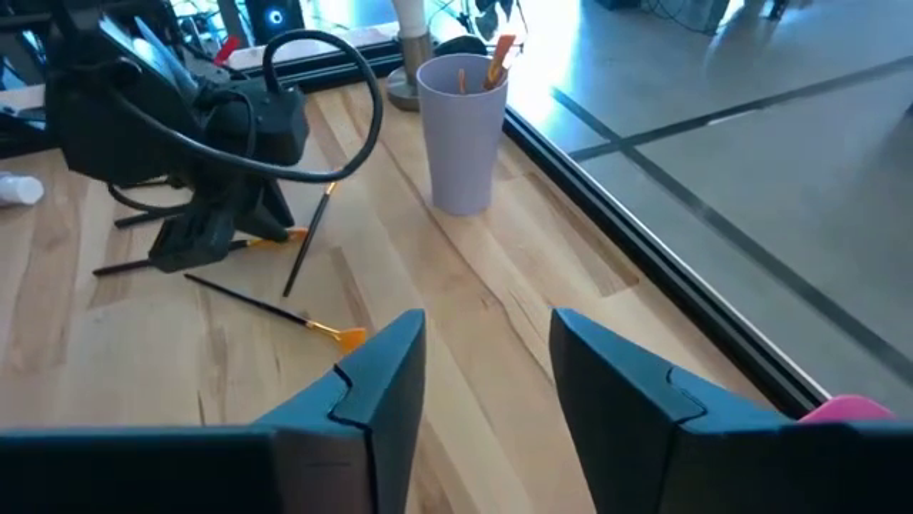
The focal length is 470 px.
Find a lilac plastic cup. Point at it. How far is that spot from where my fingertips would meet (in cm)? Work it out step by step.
Where the fingertips would meet: pixel (498, 331), depth ≈ 10.9 cm
Lilac plastic cup: pixel (461, 116), depth ≈ 36.9 cm
Forward = object depth − fingertip depth = 36.9 − 10.9 = 26.0 cm
Right of the fingertips ≈ -0.4 cm
Down from the fingertips ≈ -12.6 cm
Distance = √(forward² + right² + down²) = √(26.0² + (-0.4)² + (-12.6)²) = 28.9 cm
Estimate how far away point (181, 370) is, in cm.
33.8
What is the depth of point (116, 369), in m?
0.339
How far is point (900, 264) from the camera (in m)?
1.535
